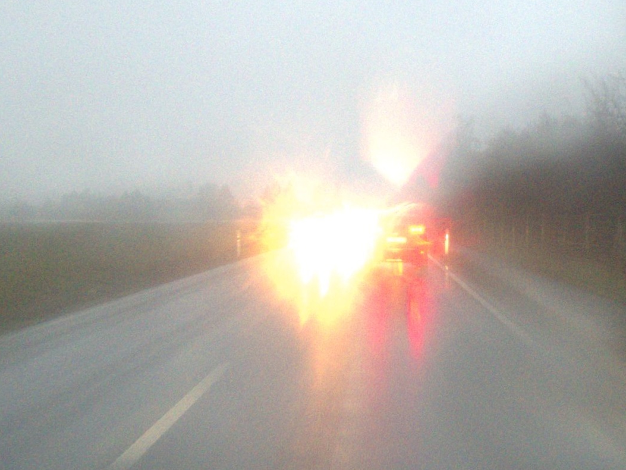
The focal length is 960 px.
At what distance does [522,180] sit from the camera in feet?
155

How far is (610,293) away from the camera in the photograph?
847 inches

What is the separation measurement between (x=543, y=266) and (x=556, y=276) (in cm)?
305

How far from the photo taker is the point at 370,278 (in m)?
25.3

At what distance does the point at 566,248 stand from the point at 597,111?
577 centimetres

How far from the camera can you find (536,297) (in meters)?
17.0

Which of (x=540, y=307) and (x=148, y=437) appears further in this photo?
(x=540, y=307)

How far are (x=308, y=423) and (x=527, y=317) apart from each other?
8893 mm

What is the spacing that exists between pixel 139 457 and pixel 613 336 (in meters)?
8.12

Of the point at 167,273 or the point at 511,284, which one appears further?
the point at 167,273

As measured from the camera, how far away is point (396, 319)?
25293 mm

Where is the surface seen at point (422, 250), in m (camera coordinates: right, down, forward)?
(2.91, 0.40, 25.29)

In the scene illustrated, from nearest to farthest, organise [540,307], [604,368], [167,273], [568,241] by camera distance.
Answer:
1. [604,368]
2. [540,307]
3. [167,273]
4. [568,241]

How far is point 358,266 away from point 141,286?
18.0ft

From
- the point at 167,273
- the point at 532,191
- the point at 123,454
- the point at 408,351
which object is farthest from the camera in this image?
the point at 532,191

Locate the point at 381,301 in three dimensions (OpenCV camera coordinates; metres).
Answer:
(1.84, 1.69, 25.45)

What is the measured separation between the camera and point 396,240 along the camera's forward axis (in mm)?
25278

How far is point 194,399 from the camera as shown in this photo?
804 centimetres

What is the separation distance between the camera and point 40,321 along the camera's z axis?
1637 cm

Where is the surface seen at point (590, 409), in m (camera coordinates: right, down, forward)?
(2.31, 1.38, 7.84)

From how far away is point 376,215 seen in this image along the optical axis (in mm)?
25295

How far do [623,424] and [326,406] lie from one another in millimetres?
2316
